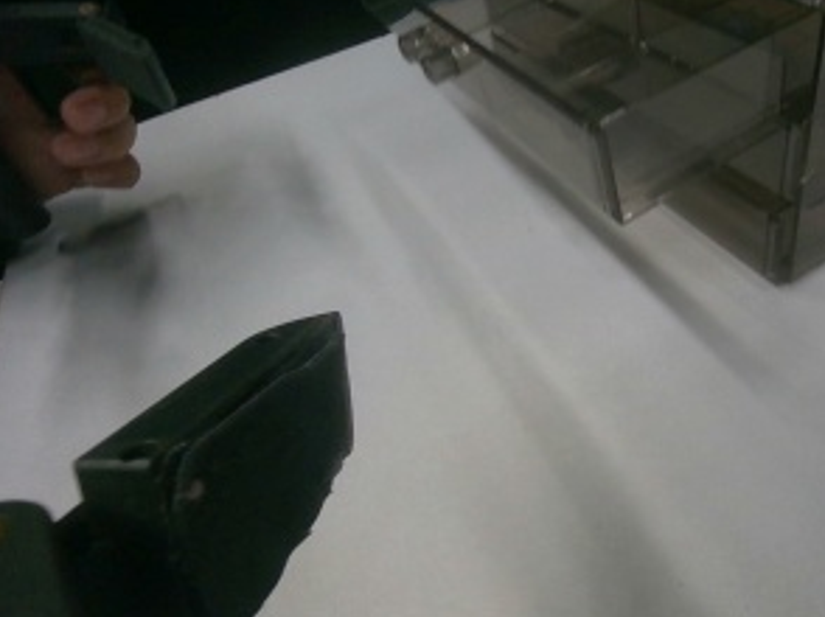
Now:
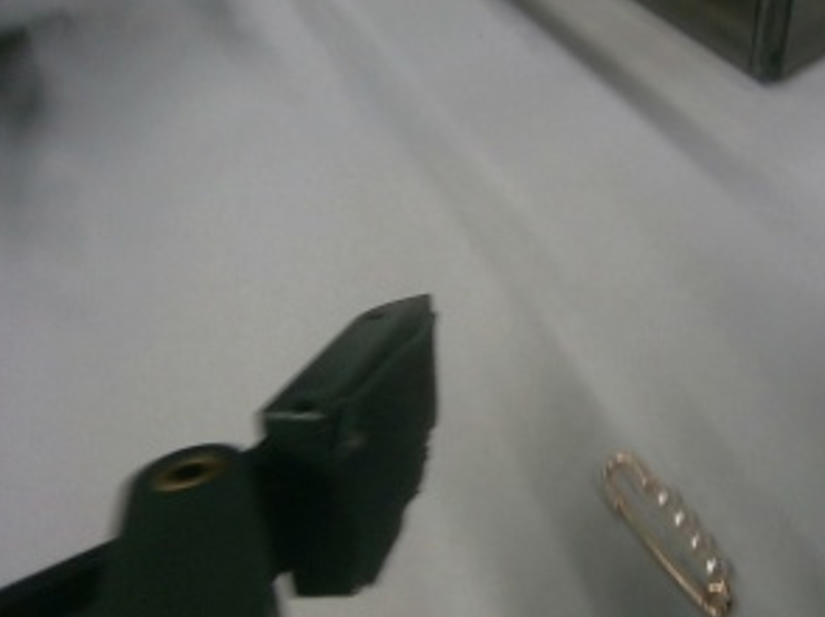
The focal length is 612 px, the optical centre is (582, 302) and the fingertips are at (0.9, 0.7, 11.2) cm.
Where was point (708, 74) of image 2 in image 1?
[728, 273]
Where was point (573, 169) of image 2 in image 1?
[611, 358]
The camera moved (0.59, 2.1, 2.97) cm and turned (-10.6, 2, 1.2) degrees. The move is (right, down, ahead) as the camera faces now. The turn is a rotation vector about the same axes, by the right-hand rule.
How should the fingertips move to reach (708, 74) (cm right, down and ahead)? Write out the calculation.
Same point in image 1: (728, 273)
Lens distortion: small
Without the rotation = (728, 273) rotated by (10.6, -2, -1.2) degrees = (707, 155)
Shift in y = 155 - 74 = 81 px
Pixels from centre = 155 - 302 = -147 px
Depth = (focal length × move down - pixels from centre × move ahead) / shift = (612 × 2.1 - (-147) × 2.97) / 81 = (1285.2 - (-436.59)) / 81 = 1721.79 / 81 = 21.3 cm
Right of the camera = (x - centre x) × depth / focal length = (708 - 582) × 21.3 / 612 = 4.4 cm
Down from the camera = (y - centre y) × depth / focal length = (74 - 302) × 21.3 / 612 = -7.9 cm
Offset = (right, down, depth) - fingertips = (4.4, -7.9, 21.3) - (0.9, 0.7, 11.2) = (3.5, -8.6, 10.1) cm
Would the fingertips close on that exact spot? no
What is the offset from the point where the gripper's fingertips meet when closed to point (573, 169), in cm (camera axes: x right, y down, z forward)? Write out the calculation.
Same point in image 1: (611, 358)
Lens distortion: small
Without the rotation = (611, 358) rotated by (10.6, -2, -1.2) degrees = (590, 244)
Shift in y = 244 - 169 = 75 px
Pixels from centre = 244 - 302 = -58 px
Depth = (focal length × move down - pixels from centre × move ahead) / shift = (612 × 2.1 - (-58) × 2.97) / 75 = (1285.2 - (-172.26)) / 75 = 1457.46 / 75 = 19.4 cm
Right of the camera = (x - centre x) × depth / focal length = (573 - 582) × 19.4 / 612 = -0.3 cm
Down from the camera = (y - centre y) × depth / focal length = (169 - 302) × 19.4 / 612 = -4.2 cm
Offset = (right, down, depth) - fingertips = (-0.3, -4.2, 19.4) - (0.9, 0.7, 11.2) = (-1.2, -4.9, 8.2) cm
Would the fingertips close on that exact spot? no
